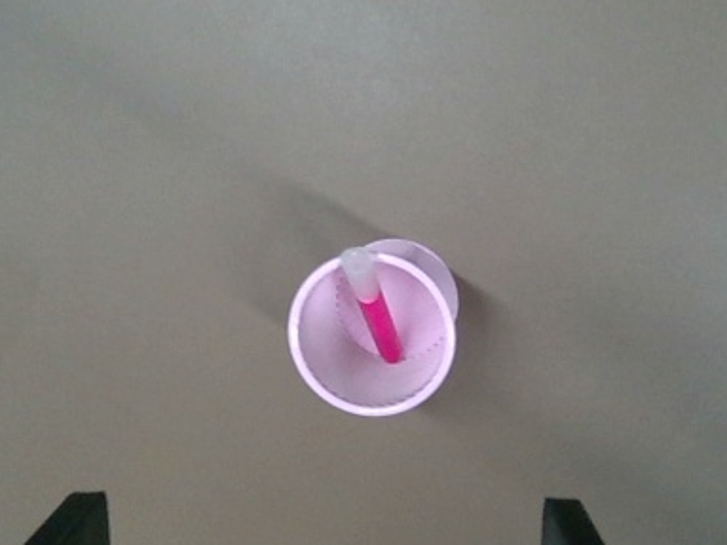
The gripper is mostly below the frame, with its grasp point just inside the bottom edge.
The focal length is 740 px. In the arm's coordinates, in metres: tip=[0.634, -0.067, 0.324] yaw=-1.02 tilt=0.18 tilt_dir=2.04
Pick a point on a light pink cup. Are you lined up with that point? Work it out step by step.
Light pink cup: at (338, 363)
Going straight down, the gripper lands at: (444, 322)
Gap right in the picture ≈ -0.061 m
Gap up in the picture ≈ -0.019 m
Picture right, in the arm's axes = (cos(yaw), sin(yaw)) = (cos(-1.02), sin(-1.02)) = (0.523, -0.852)
Picture up, in the arm's axes = (-sin(yaw), cos(yaw)) = (0.852, 0.523)
Move = gap right × picture right + gap up × picture up = -0.061 × (0.523, -0.852) + (-0.019) × (0.852, 0.523) = (-0.048, 0.042) m
Target = tip + move = (0.634, -0.067) + (-0.048, 0.042) = (0.586, -0.025) m
Length of the move = √((-0.048)² + 0.042²) = 0.064 m
Lined up (within 0.02 m)? 0.064 ≥ 0.02, so no
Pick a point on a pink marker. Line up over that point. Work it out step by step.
Pink marker: at (359, 272)
Going straight down, the gripper lands at: (444, 322)
Gap right in the picture ≈ -0.035 m
Gap up in the picture ≈ 0.041 m
Picture right, in the arm's axes = (cos(yaw), sin(yaw)) = (cos(-1.02), sin(-1.02)) = (0.523, -0.852)
Picture up, in the arm's axes = (-sin(yaw), cos(yaw)) = (0.852, 0.523)
Move = gap right × picture right + gap up × picture up = -0.035 × (0.523, -0.852) + 0.041 × (0.852, 0.523) = (0.017, 0.051) m
Target = tip + move = (0.634, -0.067) + (0.017, 0.051) = (0.651, -0.016) m
Length of the move = √(0.017² + 0.051²) = 0.054 m
Lined up already (within 0.02 m)? 0.054 ≥ 0.02, so no
